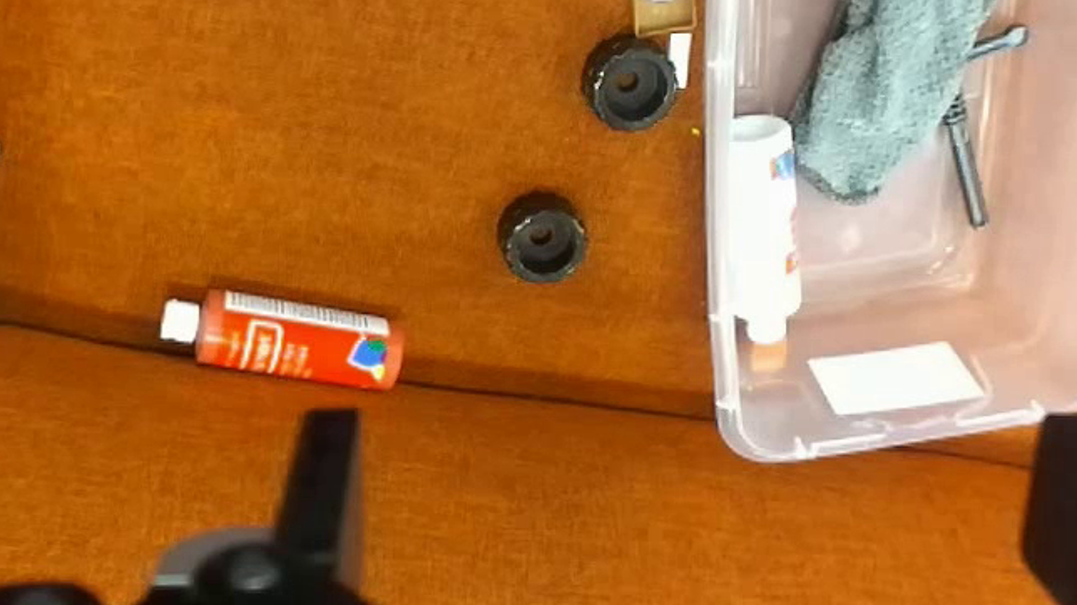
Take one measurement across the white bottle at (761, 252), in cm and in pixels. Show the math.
Actual span ≈ 15.0 cm
Edges: (757, 115), (765, 342)
Apparent span = √((765 − 757)² + (342 − 115)²) = 227 px
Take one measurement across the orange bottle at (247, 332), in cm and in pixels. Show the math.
Actual span ≈ 17.5 cm
Edges: (162, 317), (402, 360)
Apparent span = √((402 − 162)² + (360 − 317)²) = 244 px
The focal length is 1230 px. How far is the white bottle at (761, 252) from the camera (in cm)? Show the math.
Distance from the camera = focal length × actual span / apparent span = 1230 × 15.0 / 227 = 81.3 cm
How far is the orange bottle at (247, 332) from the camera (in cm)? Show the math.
Distance from the camera = focal length × actual span / apparent span = 1230 × 17.5 / 244 = 88.2 cm
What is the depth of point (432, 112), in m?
0.828
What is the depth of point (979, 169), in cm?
85.5
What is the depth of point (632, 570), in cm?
80.7
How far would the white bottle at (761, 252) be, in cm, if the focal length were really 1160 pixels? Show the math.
Distance from the camera = focal length × actual span / apparent span = 1160 × 15.0 / 227 = 76.7 cm
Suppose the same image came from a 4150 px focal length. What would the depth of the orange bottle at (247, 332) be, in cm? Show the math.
Distance from the camera = focal length × actual span / apparent span = 4150 × 17.5 / 244 = 297.6 cm
